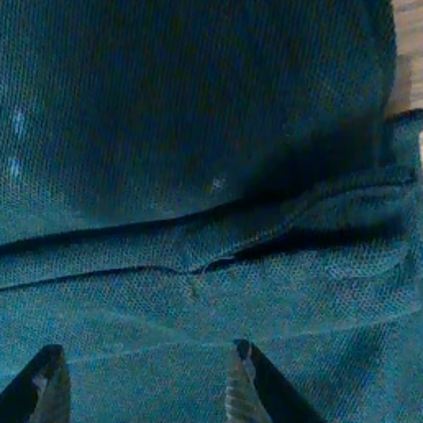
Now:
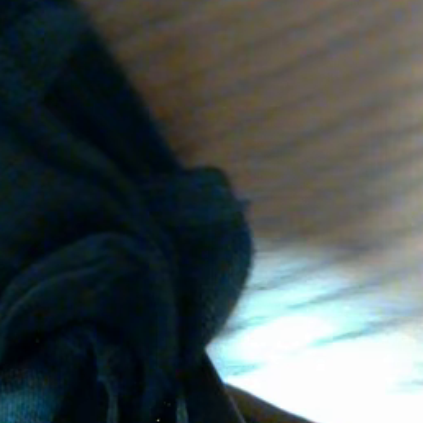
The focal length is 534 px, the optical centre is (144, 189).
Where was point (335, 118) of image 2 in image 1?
[405, 53]
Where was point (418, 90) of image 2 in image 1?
out of view
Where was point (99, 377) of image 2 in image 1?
on the gripper
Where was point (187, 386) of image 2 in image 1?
on the gripper
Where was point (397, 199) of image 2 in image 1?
out of view
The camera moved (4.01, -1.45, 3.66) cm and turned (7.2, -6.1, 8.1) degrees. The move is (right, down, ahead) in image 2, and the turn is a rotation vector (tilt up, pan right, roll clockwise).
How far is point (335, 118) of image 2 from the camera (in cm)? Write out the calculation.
In image 1: (405, 53)
Lens distortion: small
With the camera's turn undone = (405, 53) rotated by (-7.2, 6.1, -8.1) degrees = (452, 77)
Parallax in x = 452 - 335 = 117 px
Pixels from centre = 452 - 144 = 308 px
Depth = (focal length * move right - pixels from centre * move ahead) / parallax = (534 * 4.01 - 308 * 3.66) / 117 = (2141.34 - 1127.28) / 117 = 1014.06 / 117 = 8.7 cm
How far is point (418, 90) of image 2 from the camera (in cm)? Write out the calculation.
In image 1: out of view, so can't triangulate
Estimated depth ~ 8.2 cm
